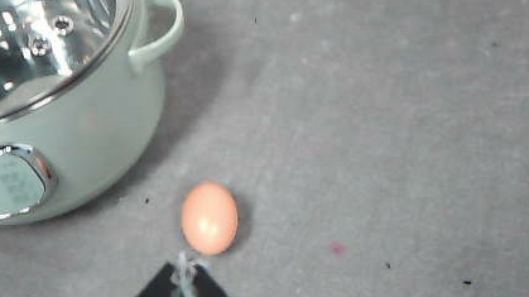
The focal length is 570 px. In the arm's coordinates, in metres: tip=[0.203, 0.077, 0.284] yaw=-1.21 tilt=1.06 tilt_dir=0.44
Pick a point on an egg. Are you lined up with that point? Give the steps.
Egg: at (211, 219)
Spot straight below the gripper: below the image
Offset right in the image: about -0.010 m
Offset up in the image: about 0.166 m
Image right, in the arm's axes = (cos(yaw), sin(yaw)) = (cos(-1.21), sin(-1.21)) = (0.353, -0.936)
Image up, in the arm's axes = (-sin(yaw), cos(yaw)) = (0.936, 0.353)
Move = offset right * image right + offset up * image up = -0.010 * (0.353, -0.936) + 0.166 * (0.936, 0.353) = (0.152, 0.068) m
New position = tip + move = (0.203, 0.077) + (0.152, 0.068) = (0.355, 0.145) m
Distance to move = sqrt(0.152^2 + 0.068^2) = 0.167 m
Lined up (within 0.02 m)? 0.167 >= 0.02, so no
